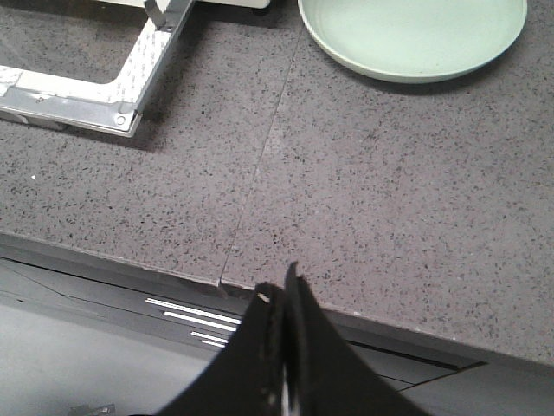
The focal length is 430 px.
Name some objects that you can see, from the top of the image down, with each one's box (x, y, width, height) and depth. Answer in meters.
1. pale green plate: [299, 0, 228, 83], 0.388 m
2. silver metal frame: [0, 0, 196, 137], 0.330 m

